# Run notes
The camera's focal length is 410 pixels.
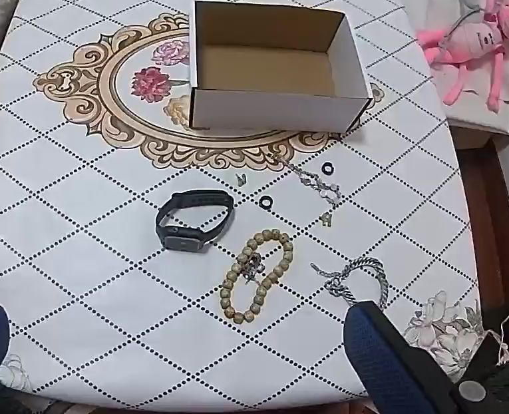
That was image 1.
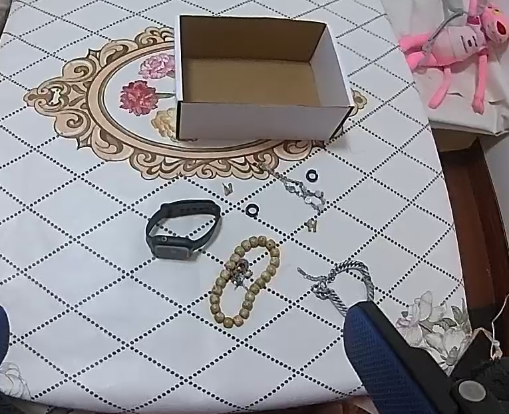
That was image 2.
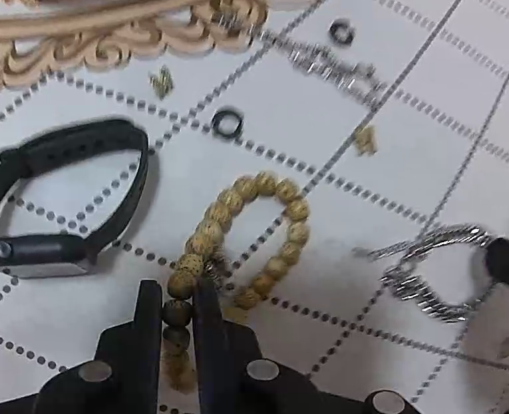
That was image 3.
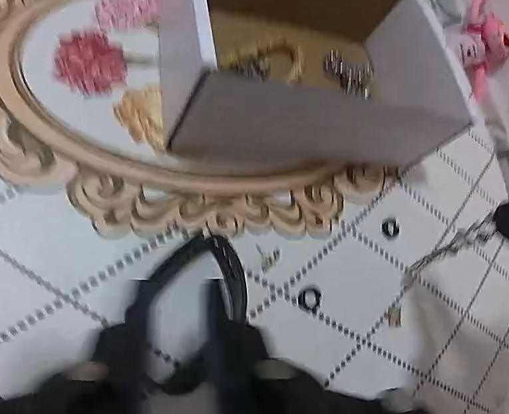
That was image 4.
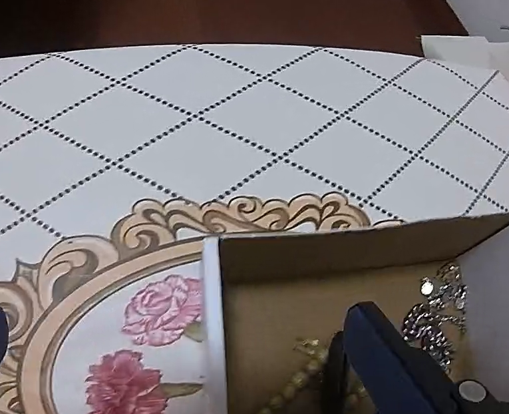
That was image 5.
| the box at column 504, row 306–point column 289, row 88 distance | 208 millimeters |
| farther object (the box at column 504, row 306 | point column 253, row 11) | point column 253, row 11 |
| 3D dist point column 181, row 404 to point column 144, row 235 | 97 millimeters |
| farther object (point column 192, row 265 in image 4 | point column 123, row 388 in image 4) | point column 192, row 265 in image 4 |
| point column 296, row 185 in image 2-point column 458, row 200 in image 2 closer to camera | point column 296, row 185 in image 2 |
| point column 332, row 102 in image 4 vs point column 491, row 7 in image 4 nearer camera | point column 332, row 102 in image 4 |
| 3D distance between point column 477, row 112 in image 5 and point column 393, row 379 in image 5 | 310 millimeters |
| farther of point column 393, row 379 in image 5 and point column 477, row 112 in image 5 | point column 477, row 112 in image 5 |
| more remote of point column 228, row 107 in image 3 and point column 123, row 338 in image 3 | point column 228, row 107 in image 3 |
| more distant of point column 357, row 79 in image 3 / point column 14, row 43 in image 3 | point column 357, row 79 in image 3 |
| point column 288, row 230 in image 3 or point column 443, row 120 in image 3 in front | point column 288, row 230 in image 3 |
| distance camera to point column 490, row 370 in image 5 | 209 millimeters |
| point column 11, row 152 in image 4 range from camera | 171 millimeters |
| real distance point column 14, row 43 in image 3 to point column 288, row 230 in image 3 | 150 millimeters |
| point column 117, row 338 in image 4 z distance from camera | 91 millimeters |
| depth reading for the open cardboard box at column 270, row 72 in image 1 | 454 millimeters |
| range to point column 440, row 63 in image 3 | 207 millimeters |
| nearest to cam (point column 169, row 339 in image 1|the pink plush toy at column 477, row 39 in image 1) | point column 169, row 339 in image 1 |
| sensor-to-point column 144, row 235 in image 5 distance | 228 millimeters |
